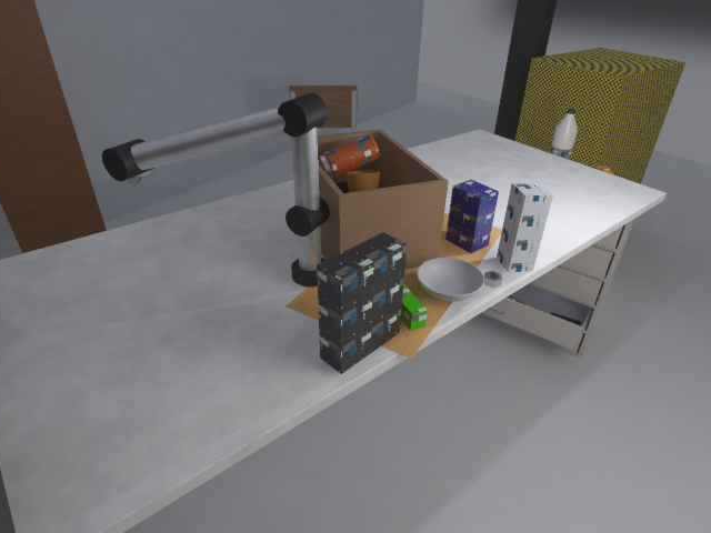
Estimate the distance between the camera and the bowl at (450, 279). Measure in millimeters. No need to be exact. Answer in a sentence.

Relative to the camera, the bowl at (450, 279) sits at a depth of 1125 mm.

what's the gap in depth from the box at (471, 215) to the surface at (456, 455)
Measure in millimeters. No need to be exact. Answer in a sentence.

Compared with the box at (471, 215), the surface at (456, 455) is farther from the lens by 601 mm.

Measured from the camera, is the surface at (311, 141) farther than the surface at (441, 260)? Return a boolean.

false

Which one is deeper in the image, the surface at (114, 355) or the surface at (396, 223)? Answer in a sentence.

Comparing the surface at (114, 355) and the surface at (396, 223), the more distant object is the surface at (396, 223).

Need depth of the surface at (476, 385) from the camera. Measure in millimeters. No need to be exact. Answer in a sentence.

In camera coordinates, the surface at (476, 385) has a depth of 2071 mm.

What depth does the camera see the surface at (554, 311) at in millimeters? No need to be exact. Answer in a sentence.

The z-distance from the camera to the surface at (554, 311) is 2244 mm.

